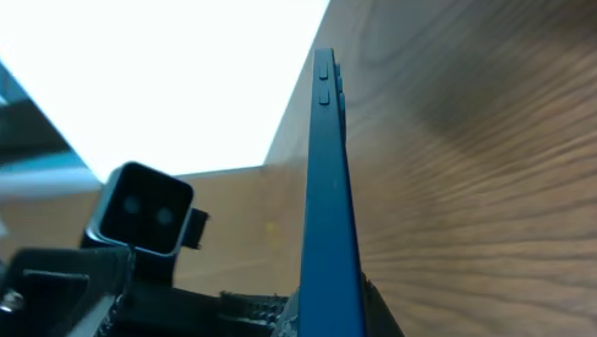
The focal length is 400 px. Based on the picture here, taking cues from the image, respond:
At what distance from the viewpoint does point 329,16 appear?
0.45 m

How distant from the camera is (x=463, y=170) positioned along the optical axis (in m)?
0.26

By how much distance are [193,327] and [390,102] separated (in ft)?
0.78

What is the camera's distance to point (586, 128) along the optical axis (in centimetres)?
17.2

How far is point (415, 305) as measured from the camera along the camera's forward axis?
335mm

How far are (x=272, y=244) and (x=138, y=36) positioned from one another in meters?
0.58

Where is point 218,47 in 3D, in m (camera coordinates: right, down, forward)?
(-0.095, -0.145, 0.486)

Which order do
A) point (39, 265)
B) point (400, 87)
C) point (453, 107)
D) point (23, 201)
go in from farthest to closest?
1. point (23, 201)
2. point (400, 87)
3. point (453, 107)
4. point (39, 265)

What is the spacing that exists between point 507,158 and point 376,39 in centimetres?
18.0

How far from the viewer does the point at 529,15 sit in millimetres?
196

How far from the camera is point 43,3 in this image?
0.38 meters

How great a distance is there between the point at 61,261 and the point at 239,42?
15.61 inches

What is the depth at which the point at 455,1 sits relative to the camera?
0.816 ft

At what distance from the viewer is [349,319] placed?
6.4 cm

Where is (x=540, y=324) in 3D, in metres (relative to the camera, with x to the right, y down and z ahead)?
(0.133, 0.085, 0.207)

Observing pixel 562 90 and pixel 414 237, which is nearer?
pixel 562 90

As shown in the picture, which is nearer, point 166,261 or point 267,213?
point 166,261

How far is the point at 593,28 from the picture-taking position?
6.49 inches

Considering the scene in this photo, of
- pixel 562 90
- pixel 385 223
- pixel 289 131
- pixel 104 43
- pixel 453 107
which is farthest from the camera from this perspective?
pixel 289 131

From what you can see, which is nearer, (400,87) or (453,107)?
(453,107)

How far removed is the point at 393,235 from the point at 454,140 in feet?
0.42

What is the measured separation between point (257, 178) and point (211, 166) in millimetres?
117

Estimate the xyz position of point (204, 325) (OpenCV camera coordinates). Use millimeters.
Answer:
(-45, 76, 194)
